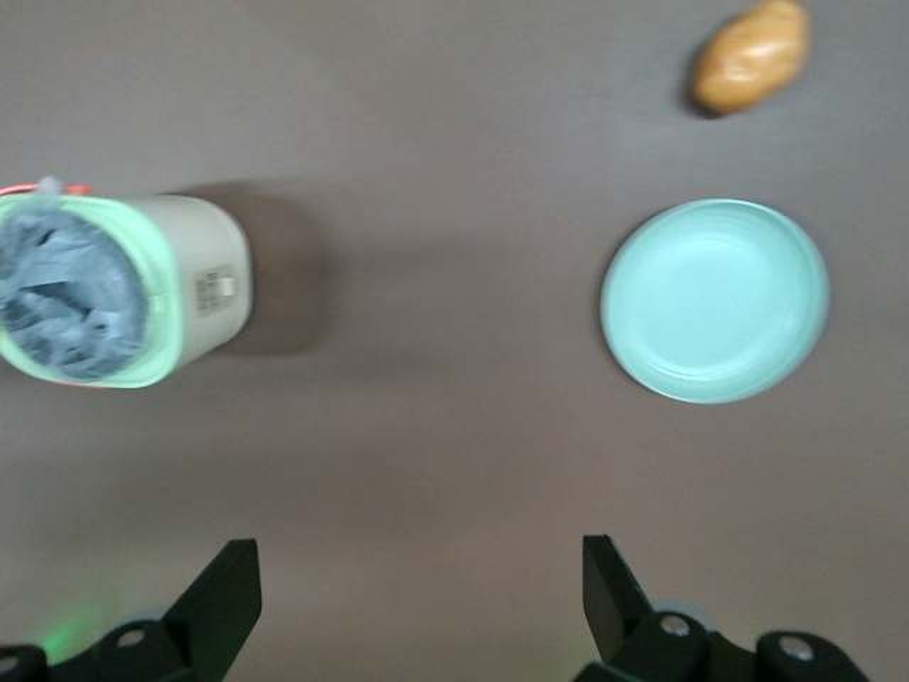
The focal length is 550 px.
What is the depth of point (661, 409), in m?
0.580
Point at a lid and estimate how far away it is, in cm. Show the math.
Location: (715, 301)
Endpoints: (714, 199), (714, 402)
Apparent span = 402 − 199 = 203 px
Physical span ≈ 19.9 cm
Depth = focal length × physical span / apparent span = 550 × 19.9 / 203 = 53.9 cm
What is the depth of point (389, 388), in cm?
61.6
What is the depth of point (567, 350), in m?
0.575
